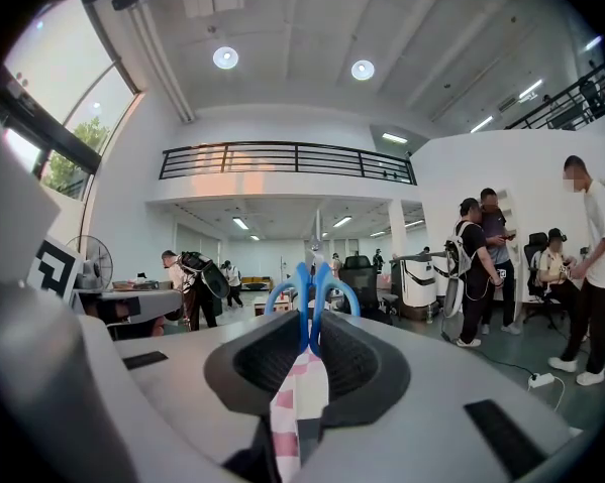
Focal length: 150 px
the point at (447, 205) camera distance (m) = 2.31
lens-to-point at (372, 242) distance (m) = 6.33
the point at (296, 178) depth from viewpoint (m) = 2.75
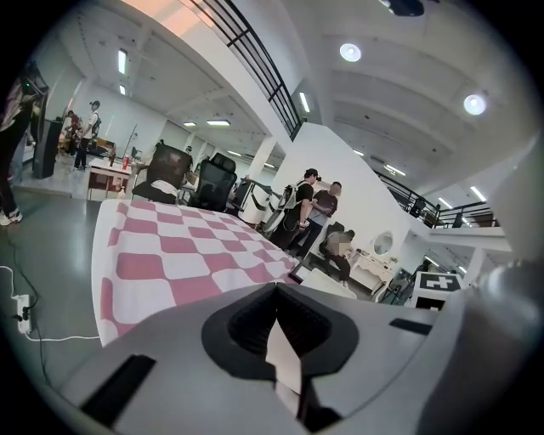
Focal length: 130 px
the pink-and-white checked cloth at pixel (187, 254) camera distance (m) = 0.25
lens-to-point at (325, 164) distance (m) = 3.16
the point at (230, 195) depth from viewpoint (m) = 2.52
